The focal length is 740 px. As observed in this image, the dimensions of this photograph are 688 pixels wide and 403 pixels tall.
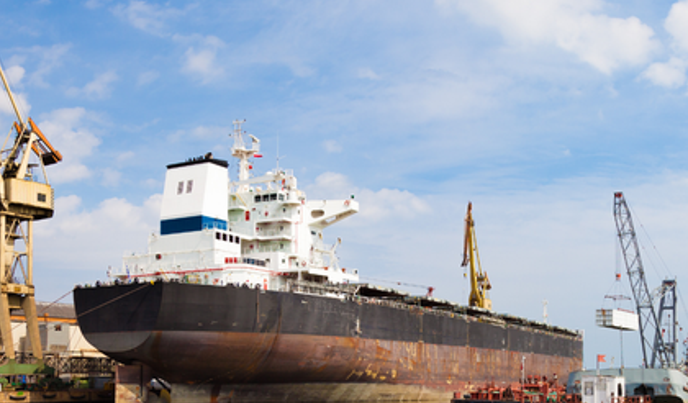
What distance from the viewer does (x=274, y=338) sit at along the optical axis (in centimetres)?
3879

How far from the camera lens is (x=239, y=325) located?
1475 inches

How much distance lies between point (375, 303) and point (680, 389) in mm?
20918

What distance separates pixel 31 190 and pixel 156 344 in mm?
17483

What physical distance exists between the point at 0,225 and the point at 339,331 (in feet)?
71.6

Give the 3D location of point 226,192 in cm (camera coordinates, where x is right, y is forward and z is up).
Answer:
(-711, 4620, 51)

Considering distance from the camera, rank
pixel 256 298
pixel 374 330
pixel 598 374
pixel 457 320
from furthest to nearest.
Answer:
pixel 457 320, pixel 374 330, pixel 256 298, pixel 598 374

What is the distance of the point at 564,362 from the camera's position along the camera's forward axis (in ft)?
241

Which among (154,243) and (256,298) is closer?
(256,298)

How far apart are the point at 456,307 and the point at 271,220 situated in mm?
19964

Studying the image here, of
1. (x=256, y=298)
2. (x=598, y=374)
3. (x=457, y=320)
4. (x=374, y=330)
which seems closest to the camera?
(x=598, y=374)

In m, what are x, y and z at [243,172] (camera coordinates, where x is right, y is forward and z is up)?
(-6.76, 51.11, 1.90)

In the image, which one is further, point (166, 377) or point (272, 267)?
point (272, 267)

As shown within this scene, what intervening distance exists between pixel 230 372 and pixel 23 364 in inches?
639

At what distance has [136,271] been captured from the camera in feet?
149

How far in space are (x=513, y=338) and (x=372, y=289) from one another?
1723 cm

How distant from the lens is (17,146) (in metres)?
48.6

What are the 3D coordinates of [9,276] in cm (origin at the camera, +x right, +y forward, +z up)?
(-2060, 4761, -468)

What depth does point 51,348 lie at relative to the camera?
61.0m

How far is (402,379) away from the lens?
4724cm

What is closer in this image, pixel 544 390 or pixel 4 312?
pixel 544 390

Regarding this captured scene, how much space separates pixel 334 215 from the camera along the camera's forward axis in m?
49.8

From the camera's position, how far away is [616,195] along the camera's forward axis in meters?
66.2
